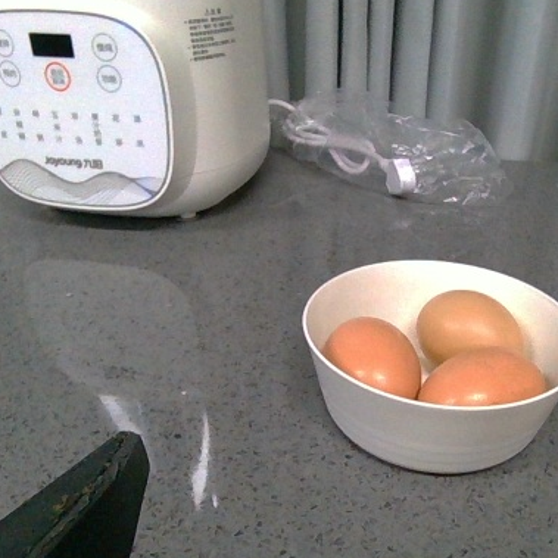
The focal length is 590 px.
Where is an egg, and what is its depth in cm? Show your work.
Position in the image: (365, 348)
Opposite edges: (333, 331), (420, 374)
Apparent size = √((420 − 333)² + (374 − 331)²) = 97 px
Real size ≈ 4.3 cm
Depth = focal length × real size / apparent size = 590 × 4.3 / 97 = 26.2 cm
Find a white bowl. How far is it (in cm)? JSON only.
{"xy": [418, 436], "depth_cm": 21.6}
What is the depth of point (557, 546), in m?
0.209
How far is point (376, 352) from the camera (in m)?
0.244
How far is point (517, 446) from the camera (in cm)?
23.2
